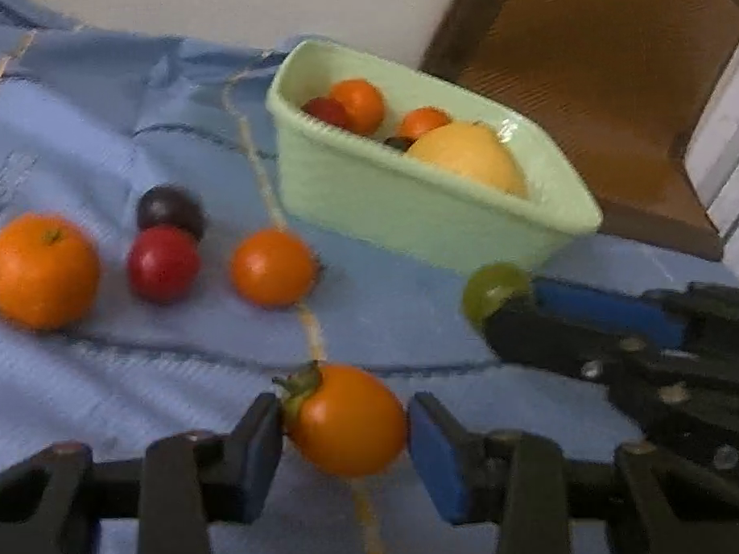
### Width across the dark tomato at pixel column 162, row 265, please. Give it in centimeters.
2.4

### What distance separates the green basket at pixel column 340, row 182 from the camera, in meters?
0.262

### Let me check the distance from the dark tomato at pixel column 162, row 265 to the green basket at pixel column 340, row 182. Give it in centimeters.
9.8

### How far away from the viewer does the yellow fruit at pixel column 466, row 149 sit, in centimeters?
27.2

